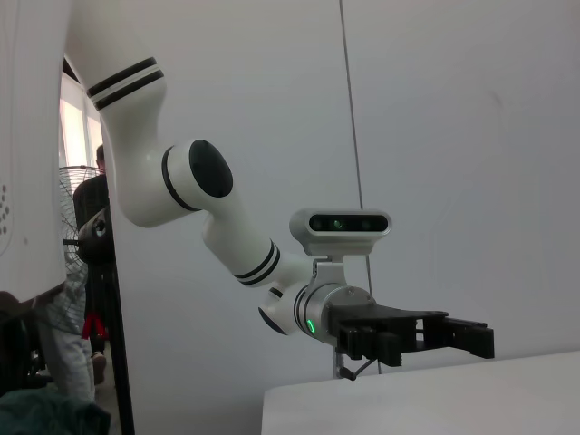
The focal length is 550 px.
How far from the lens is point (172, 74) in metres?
0.916

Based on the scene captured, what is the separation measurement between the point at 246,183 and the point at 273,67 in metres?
0.198

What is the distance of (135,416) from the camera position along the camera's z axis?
0.946 metres

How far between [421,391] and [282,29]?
619 millimetres

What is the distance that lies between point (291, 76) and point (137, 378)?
57.3 centimetres

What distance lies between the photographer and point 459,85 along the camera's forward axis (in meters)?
0.895

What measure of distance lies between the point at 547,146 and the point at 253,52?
0.505 metres

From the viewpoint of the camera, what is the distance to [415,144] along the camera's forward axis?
0.906 metres

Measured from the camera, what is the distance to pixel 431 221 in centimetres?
91.3

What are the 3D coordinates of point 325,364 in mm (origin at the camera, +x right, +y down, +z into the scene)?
(50, 247, 931)

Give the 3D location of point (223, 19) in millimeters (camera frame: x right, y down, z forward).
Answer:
(-120, -330, 915)

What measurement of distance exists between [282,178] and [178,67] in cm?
25.0

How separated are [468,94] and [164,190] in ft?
1.895

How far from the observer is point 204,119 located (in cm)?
92.2

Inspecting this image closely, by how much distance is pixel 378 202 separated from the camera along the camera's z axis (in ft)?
2.997

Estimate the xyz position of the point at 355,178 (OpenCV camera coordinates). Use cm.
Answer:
(9.9, -6.8, 91.5)

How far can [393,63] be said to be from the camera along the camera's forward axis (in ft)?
2.950

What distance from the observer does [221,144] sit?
3.030 ft
